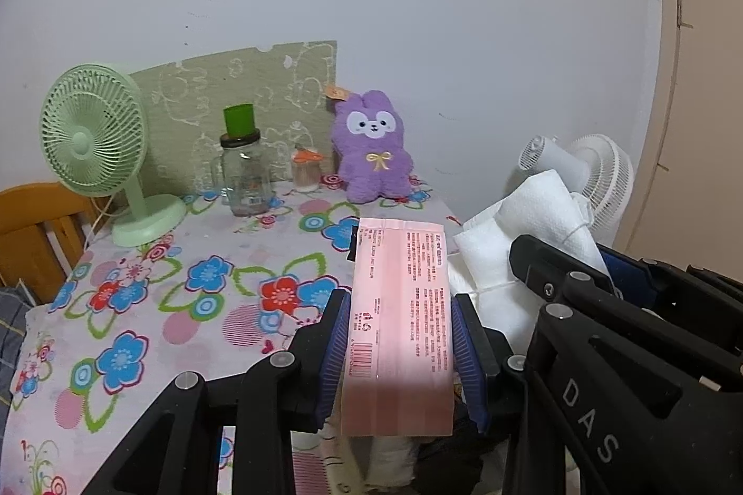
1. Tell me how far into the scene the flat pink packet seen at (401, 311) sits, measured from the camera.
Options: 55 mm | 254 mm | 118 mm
118 mm
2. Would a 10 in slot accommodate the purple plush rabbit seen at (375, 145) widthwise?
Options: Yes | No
Yes
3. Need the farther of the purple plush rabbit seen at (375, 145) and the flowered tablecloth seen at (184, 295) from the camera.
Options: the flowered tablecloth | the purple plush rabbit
the purple plush rabbit
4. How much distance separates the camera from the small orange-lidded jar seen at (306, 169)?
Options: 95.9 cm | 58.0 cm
58.0 cm
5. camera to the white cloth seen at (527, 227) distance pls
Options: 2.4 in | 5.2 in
5.2 in
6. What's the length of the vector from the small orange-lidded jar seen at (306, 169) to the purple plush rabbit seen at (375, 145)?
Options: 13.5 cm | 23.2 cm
13.5 cm
